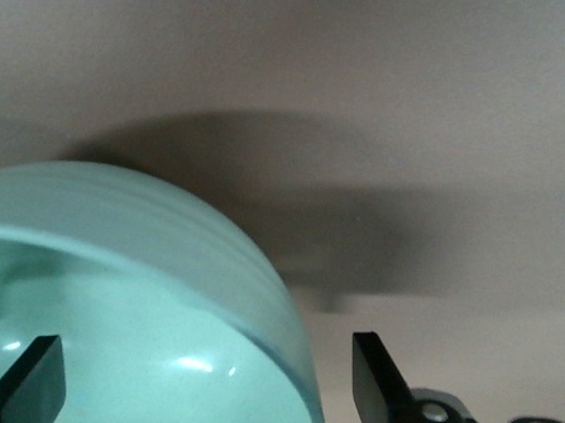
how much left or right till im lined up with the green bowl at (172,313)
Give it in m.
0.014 m to the left
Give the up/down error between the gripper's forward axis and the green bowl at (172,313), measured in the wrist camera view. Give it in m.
0.002 m up
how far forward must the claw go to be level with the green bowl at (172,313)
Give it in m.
about 0.015 m
